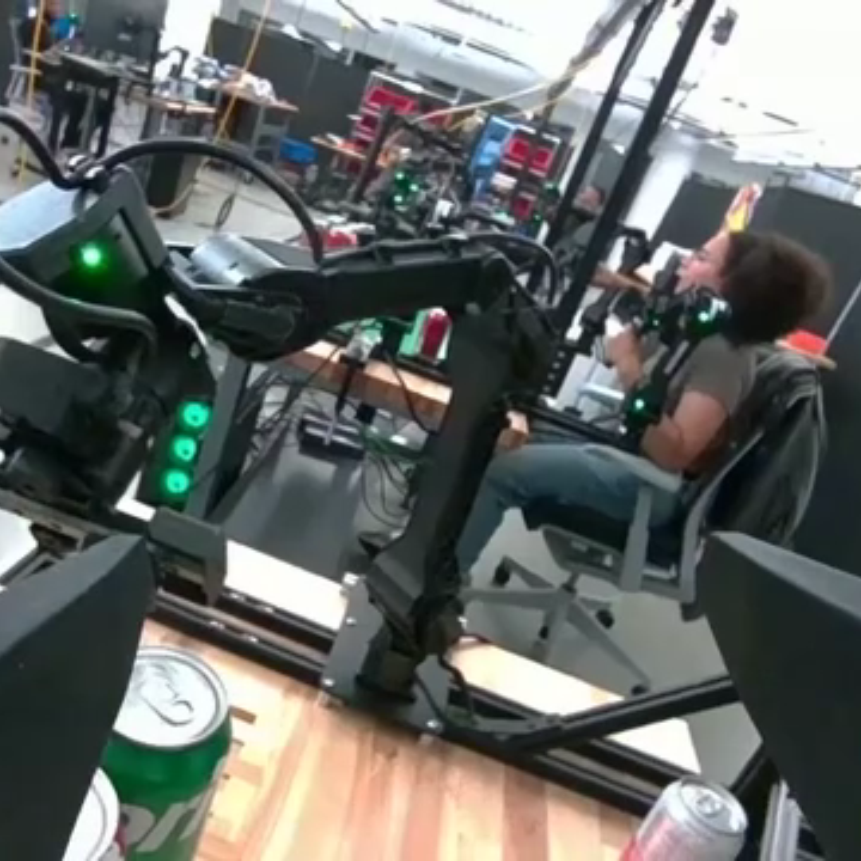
Would the silver-topped can at x=104, y=821 remain out ahead of the end effector after it moves 5 cm forward? yes
Along the tool's up/down axis, how far is the silver-topped can at x=104, y=821 from the gripper's pointing line, in cm? down 14.6 cm
Are my fingertips within 30 cm of the green aluminium drink can at x=168, y=749? yes
